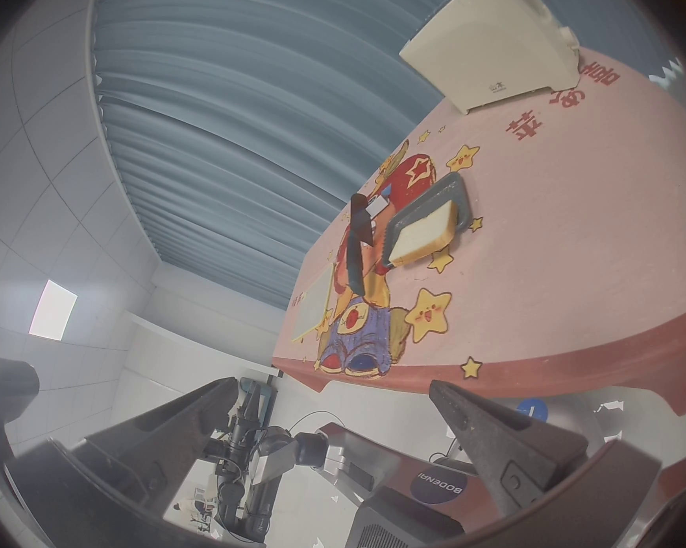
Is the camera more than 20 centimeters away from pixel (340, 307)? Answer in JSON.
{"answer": true}
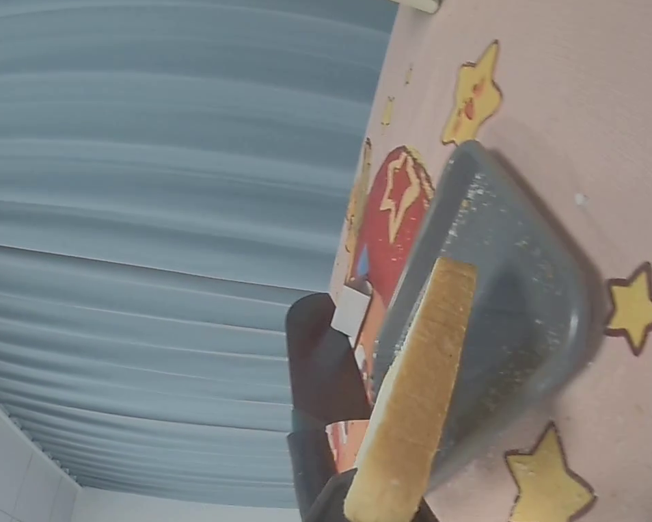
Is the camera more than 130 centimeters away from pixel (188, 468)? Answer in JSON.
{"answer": true}
